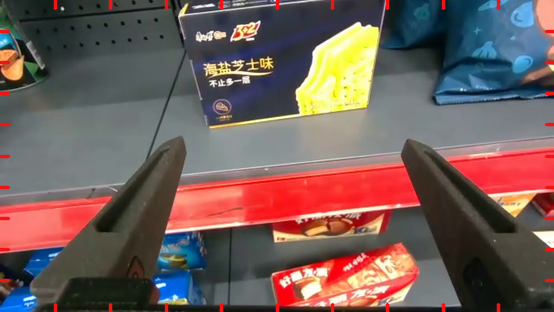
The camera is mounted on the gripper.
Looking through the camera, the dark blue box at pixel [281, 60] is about 26 cm away.
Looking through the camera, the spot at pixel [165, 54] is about 42 cm away.
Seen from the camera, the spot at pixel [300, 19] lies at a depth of 24 cm.
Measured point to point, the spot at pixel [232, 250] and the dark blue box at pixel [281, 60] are 48 cm apart.
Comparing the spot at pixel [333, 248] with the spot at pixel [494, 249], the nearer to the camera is the spot at pixel [494, 249].
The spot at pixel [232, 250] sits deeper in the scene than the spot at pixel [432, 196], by 53 cm.
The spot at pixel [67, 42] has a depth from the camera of 43 cm.
